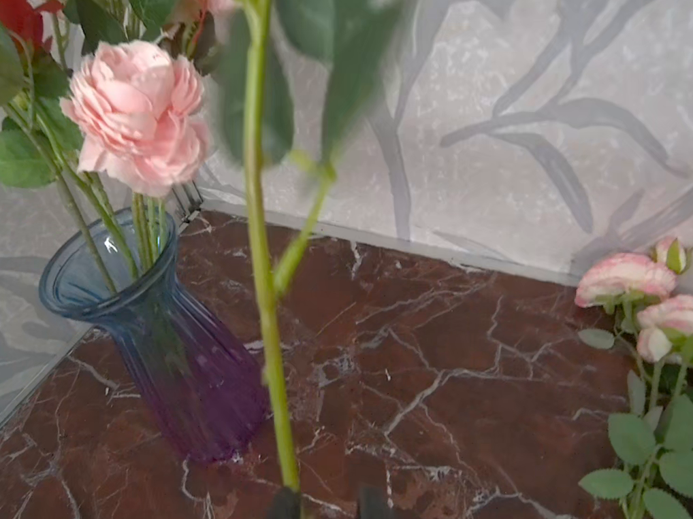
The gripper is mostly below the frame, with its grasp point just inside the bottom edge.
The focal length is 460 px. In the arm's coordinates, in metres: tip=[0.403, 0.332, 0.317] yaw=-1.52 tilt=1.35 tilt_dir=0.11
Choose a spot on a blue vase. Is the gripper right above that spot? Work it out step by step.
Blue vase: at (196, 373)
Going straight down, the gripper lands: below the image
Gap right in the image ~ -0.150 m
Gap up in the image ~ 0.186 m
Image right, in the arm's axes = (cos(yaw), sin(yaw)) = (cos(-1.52), sin(-1.52)) = (0.051, -0.999)
Image up, in the arm's axes = (-sin(yaw), cos(yaw)) = (0.999, 0.051)
Move = gap right * image right + gap up * image up = -0.150 * (0.051, -0.999) + 0.186 * (0.999, 0.051) = (0.178, 0.159) m
Target = tip + move = (0.403, 0.332) + (0.178, 0.159) = (0.581, 0.491) m
Length of the move = sqrt(0.178**2 + 0.159**2) = 0.239 m
Lined up (within 0.02 m)? 0.239 >= 0.02, so no
